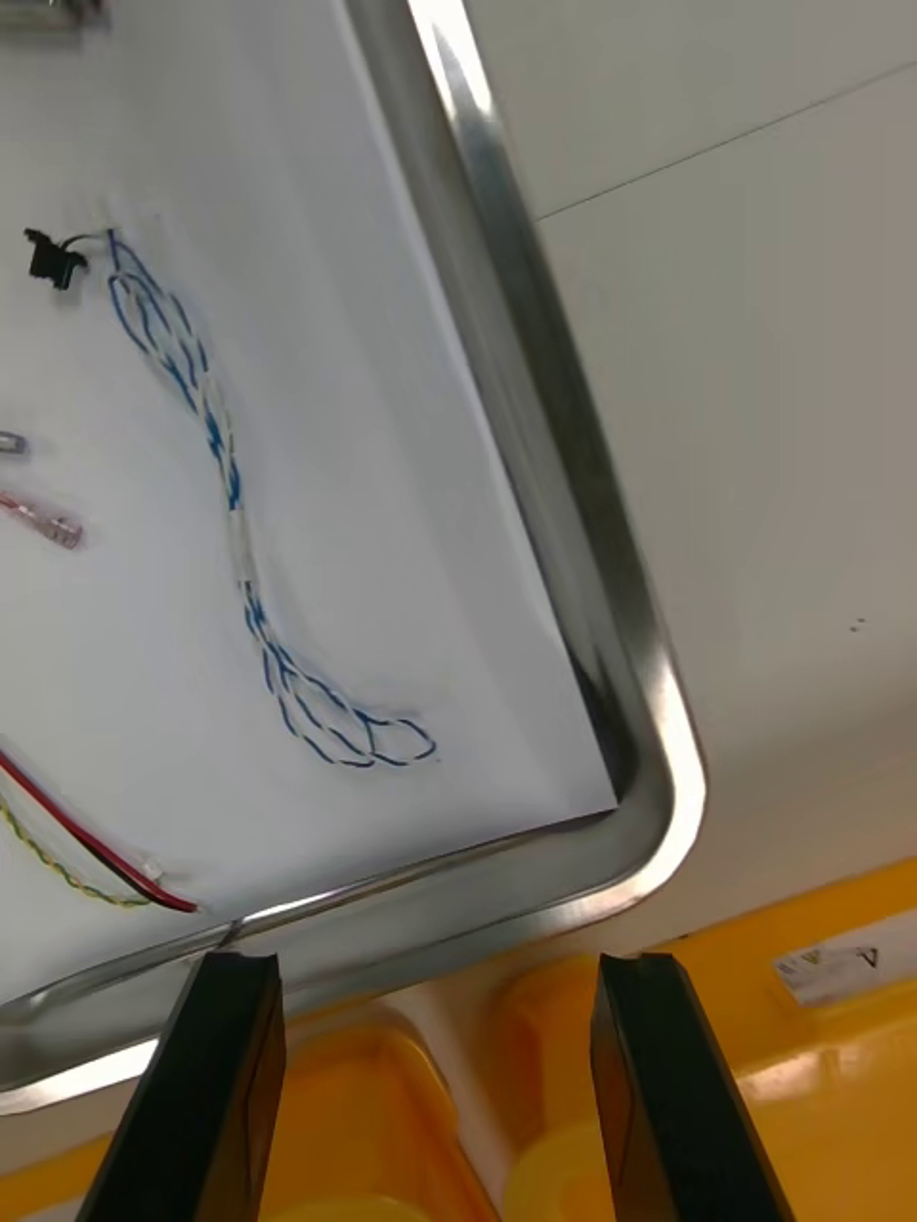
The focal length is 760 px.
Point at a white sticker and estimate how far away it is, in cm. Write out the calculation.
Pixel: (841, 963)
Endpoints: (843, 934), (863, 994)
Apparent size = sqrt((863 - 843)**2 + (994 - 934)**2) = 63 px
Actual size ~ 1.9 cm
Depth = focal length * actual size / apparent size = 760 * 1.9 / 63 = 22.9 cm
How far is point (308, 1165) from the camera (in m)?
0.213
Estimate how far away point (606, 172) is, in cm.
19.2
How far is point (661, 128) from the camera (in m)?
0.190
